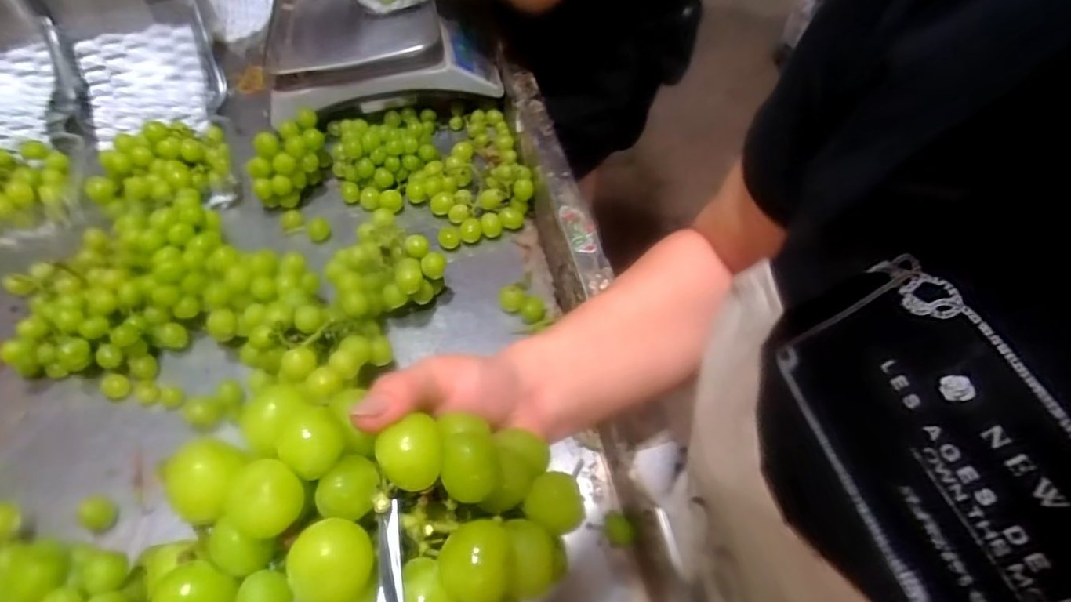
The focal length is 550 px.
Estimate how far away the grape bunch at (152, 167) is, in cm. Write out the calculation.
Opposite edges: (85, 190), (235, 178)
Physical span ≈ 18.5 cm
Span in pixels = sqrt((235 - 85)^2 + (190 - 178)^2) = 150 px
Depth = focal length * physical span / span in pixels = 550 * 18.5 / 150 = 67.8 cm
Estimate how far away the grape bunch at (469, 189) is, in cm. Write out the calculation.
Opposite edges: (454, 115), (510, 231)
Physical span ≈ 16.5 cm
Span in pixels = sqrt((510 - 454)^2 + (231 - 115)^2) = 129 px
Depth = focal length * physical span / span in pixels = 550 * 16.5 / 129 = 70.3 cm
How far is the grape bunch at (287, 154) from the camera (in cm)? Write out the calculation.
Opposite edges: (248, 175), (325, 136)
Physical span ≈ 10.9 cm
Span in pixels = sqrt((325 - 248)^2 + (175 - 136)^2) = 86 px
Depth = focal length * physical span / span in pixels = 550 * 10.9 / 86 = 69.7 cm
